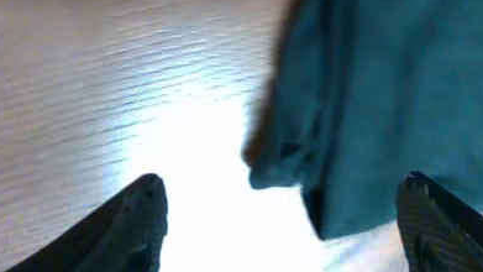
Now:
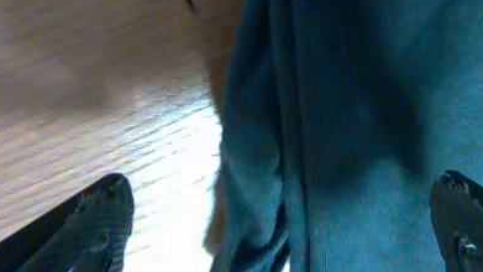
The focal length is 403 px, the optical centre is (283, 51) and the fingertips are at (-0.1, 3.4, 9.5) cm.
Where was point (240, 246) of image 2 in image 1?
[283, 147]
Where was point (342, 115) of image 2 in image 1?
[367, 66]
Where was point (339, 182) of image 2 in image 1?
[361, 105]
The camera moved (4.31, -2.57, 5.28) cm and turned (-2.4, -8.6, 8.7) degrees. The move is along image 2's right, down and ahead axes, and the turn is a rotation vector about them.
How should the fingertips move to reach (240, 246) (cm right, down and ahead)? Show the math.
Same point in image 1: (283, 147)
Lens distortion: small
Corrected for the turn = (283, 147) rotated by (2.4, 8.6, -8.7) degrees = (357, 125)
Disparity in y = 125 − 246 = -121 px
Pixels from centre = 125 − 51 = 74 px
Depth = (focal length × move down − pixels from centre × move ahead) ÷ disparity = (403 × (-2.57) − 74 × 5.28) ÷ (-121) = (-1035.71 − 390.72) ÷ (-121) = -1426.43 ÷ (-121) = 11.8 cm
Right of the camera = (x − centre x) × depth ÷ focal length = (240 − 283) × 11.8 ÷ 403 = -1.3 cm
Down from the camera = (y − centre y) × depth ÷ focal length = (246 − 51) × 11.8 ÷ 403 = 5.7 cm
From the fingertips = (right, down, depth) − fingertips = (-1.3, 5.7, 11.8) − (-0.1, 3.4, 9.5) = (-1.2, 2.3, 2.3) cm
Is that point where the fingertips would close? no
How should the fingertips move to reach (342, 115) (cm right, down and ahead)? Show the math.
Same point in image 1: (367, 66)
Lens distortion: small
Corrected for the turn = (367, 66) rotated by (2.4, 8.6, -8.7) degrees = (433, 31)
Disparity in x = 433 − 342 = 91 px
Pixels from centre = 433 − 283 = 150 px
Depth = (focal length × move right − pixels from centre × move ahead) ÷ disparity = (403 × 4.31 − 150 × 5.28) ÷ 91 = (1736.93 − 792) ÷ 91 = 944.93 ÷ 91 = 10.4 cm
Right of the camera = (x − centre x) × depth ÷ focal length = (342 − 283) × 10.4 ÷ 403 = 1.5 cm
Down from the camera = (y − centre y) × depth ÷ focal length = (115 − 51) × 10.4 ÷ 403 = 1.7 cm
From the fingertips = (right, down, depth) − fingertips = (1.5, 1.7, 10.4) − (-0.1, 3.4, 9.5) = (1.6, -1.7, 0.9) cm
Is that point where the fingertips would close? no
